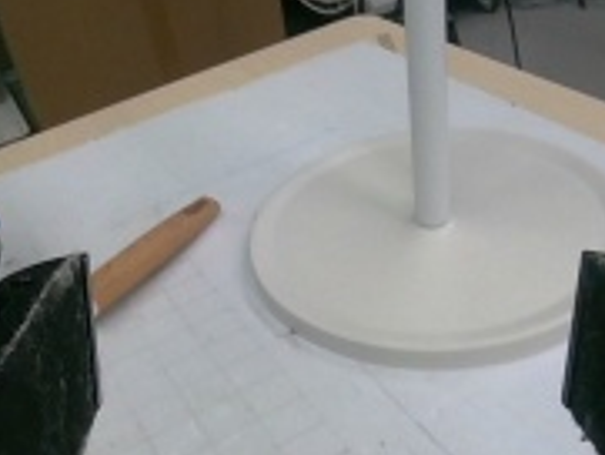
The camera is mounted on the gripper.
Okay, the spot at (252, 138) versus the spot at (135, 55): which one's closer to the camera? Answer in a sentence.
The nearer one is the spot at (252, 138).
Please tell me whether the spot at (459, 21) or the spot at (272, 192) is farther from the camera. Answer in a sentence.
The spot at (459, 21) is further.
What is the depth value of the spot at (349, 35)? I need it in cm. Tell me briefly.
Around 73.8 cm.
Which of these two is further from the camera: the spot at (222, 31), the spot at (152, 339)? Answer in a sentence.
The more distant is the spot at (222, 31).
